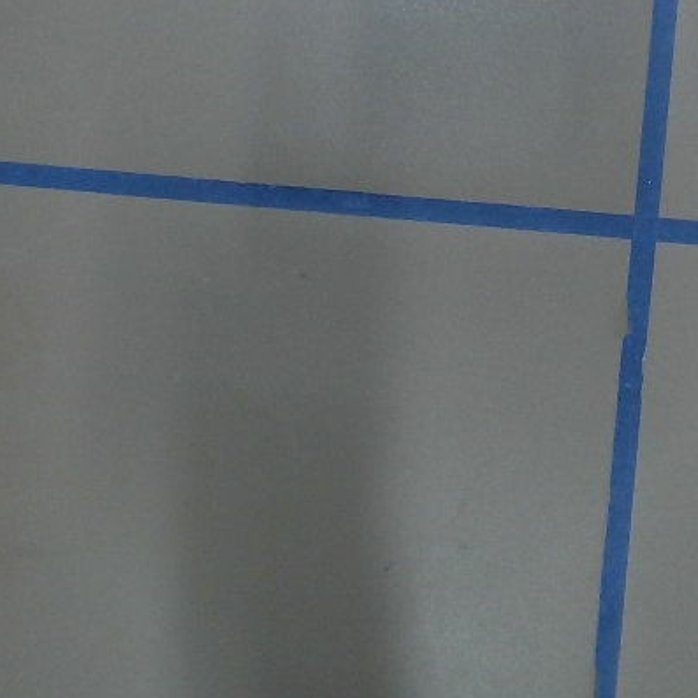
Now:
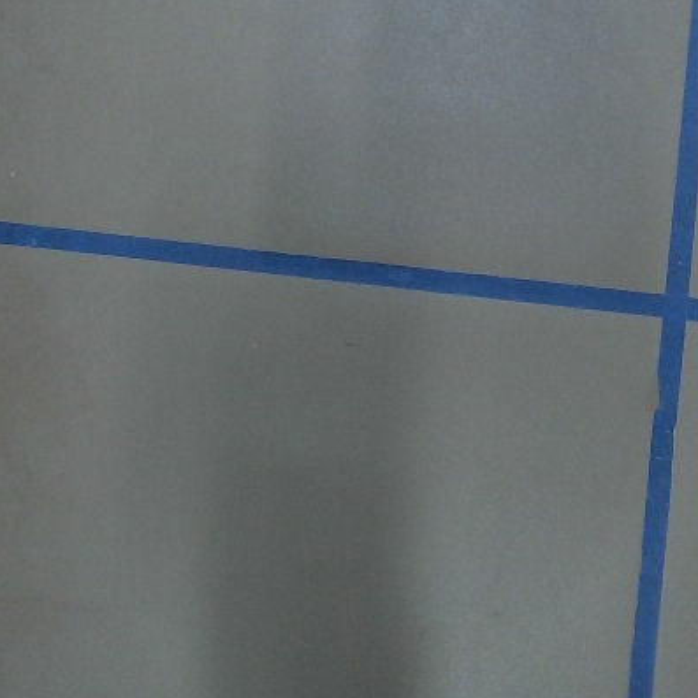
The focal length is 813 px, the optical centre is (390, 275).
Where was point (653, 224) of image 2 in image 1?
[621, 141]
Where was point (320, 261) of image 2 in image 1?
[273, 189]
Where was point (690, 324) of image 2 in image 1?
[660, 245]
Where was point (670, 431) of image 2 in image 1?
[640, 357]
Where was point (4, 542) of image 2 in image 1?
out of view
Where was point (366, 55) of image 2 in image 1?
out of view
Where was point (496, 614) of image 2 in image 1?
[463, 547]
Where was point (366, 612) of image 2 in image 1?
[330, 549]
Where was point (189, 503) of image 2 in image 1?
[143, 444]
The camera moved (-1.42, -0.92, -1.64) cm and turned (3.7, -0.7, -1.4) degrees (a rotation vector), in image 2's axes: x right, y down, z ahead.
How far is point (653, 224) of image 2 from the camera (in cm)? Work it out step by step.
Same point in image 1: (621, 141)
Lens distortion: small
With the camera's turn undone = (621, 141) rotated by (-3.7, 0.7, 1.4) degrees = (632, 200)
Shift in y = 200 − 224 = -24 px
Pixels from centre = 200 − 275 = -75 px
Depth = (focal length × move down − pixels from centre × move ahead) / shift = (813 × (-0.92) − (-75) × (-1.64)) / (-24) = (-747.96 − 123) / (-24) = -870.96 / (-24) = 36.3 cm
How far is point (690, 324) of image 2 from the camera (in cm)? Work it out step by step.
Same point in image 1: (660, 245)
Lens distortion: small
With the camera's turn undone = (660, 245) rotated by (-3.7, 0.7, 1.4) degrees = (671, 304)
Shift in y = 304 − 324 = -20 px
Pixels from centre = 304 − 275 = 29 px
Depth = (focal length × move down − pixels from centre × move ahead) / shift = (813 × (-0.92) − 29 × (-1.64)) / (-20) = (-747.96 − (-47.56)) / (-20) = -700.4 / (-20) = 35.0 cm
